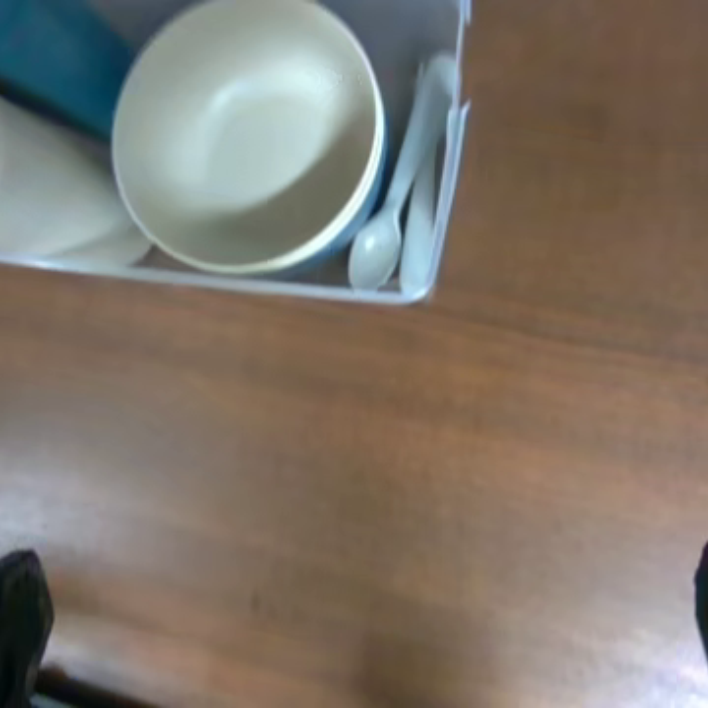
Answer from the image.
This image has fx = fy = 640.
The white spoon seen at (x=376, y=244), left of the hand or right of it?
right
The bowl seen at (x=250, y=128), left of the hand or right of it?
left
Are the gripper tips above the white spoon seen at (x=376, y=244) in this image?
no
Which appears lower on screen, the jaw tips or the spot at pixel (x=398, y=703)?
the spot at pixel (x=398, y=703)
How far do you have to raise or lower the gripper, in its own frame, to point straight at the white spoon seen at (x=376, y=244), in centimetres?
down 4.3 centimetres
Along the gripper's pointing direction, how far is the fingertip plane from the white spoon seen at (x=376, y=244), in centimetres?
35.4 centimetres
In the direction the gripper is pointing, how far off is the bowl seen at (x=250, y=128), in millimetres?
394 millimetres
